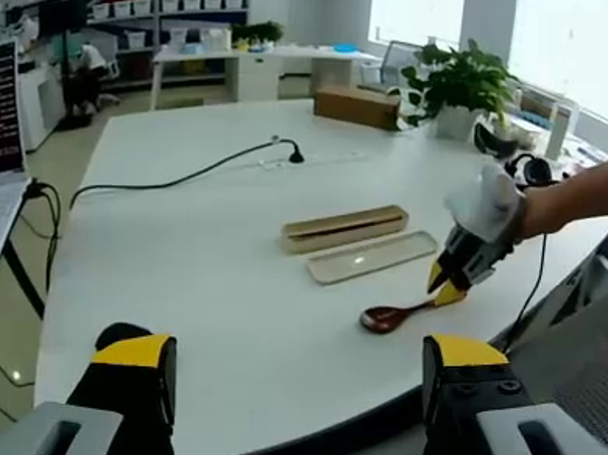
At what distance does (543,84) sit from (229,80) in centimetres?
339.1

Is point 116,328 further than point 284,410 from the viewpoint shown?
Yes

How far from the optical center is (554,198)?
0.288 m

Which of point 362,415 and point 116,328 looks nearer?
point 362,415

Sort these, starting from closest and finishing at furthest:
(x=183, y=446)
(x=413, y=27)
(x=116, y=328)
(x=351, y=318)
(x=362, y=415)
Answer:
(x=183, y=446) < (x=362, y=415) < (x=116, y=328) < (x=351, y=318) < (x=413, y=27)

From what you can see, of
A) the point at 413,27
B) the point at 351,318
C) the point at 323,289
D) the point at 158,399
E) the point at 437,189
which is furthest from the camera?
the point at 413,27

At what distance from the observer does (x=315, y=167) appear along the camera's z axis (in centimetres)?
79.4

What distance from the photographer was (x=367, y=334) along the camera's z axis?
40.4 cm

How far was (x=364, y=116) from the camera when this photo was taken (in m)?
1.085

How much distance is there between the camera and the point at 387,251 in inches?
21.27

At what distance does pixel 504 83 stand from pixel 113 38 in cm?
585.7

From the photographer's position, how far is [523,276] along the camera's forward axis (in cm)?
49.1

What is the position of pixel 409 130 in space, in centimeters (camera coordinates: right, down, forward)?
(37.5, -34.1, 109.7)

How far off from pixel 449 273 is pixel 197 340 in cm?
32.9

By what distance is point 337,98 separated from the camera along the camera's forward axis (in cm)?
109.3

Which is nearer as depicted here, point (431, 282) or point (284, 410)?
point (284, 410)

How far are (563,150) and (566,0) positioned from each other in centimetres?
172.2

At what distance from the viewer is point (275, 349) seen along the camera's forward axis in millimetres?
379

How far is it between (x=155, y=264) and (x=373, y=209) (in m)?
0.390

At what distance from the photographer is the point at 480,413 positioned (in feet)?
0.215

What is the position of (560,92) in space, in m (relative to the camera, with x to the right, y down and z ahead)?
(2.082, -1.017, 1.896)

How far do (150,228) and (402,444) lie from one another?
0.517m

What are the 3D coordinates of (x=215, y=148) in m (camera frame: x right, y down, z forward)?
(-0.240, -0.209, 0.853)
